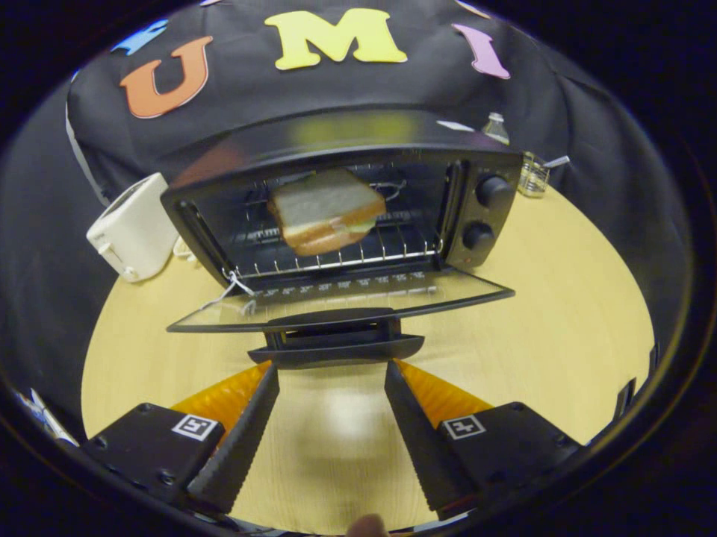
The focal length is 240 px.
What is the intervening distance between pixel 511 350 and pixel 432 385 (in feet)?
0.59

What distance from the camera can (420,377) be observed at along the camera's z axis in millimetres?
121

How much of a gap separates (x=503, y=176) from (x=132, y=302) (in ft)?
1.85

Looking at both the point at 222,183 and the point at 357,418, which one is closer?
the point at 222,183

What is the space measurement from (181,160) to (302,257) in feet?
2.00

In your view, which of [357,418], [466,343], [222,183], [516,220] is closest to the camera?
[222,183]

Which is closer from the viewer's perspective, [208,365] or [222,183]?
[222,183]

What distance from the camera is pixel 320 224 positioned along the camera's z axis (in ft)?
0.76

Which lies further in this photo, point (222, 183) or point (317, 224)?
point (317, 224)

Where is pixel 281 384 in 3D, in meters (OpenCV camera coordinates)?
(-0.076, 0.136, 0.209)

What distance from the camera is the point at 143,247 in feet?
1.01

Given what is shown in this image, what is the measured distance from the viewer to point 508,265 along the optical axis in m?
0.30

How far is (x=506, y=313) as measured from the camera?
0.831 ft

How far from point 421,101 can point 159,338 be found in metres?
0.87

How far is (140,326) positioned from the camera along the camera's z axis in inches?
9.60

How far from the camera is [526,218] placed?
0.39 metres

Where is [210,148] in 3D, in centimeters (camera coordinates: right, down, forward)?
(-40.4, -39.4, 49.6)

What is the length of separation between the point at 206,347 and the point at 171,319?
94mm

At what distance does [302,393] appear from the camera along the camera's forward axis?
0.662ft

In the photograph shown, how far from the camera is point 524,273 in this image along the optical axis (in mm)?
294

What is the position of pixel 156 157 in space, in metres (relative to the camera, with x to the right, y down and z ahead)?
(-0.594, -0.396, 0.445)

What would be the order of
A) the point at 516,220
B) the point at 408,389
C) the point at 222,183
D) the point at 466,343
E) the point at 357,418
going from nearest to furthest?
1. the point at 408,389
2. the point at 222,183
3. the point at 357,418
4. the point at 466,343
5. the point at 516,220

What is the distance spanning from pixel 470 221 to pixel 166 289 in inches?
17.83
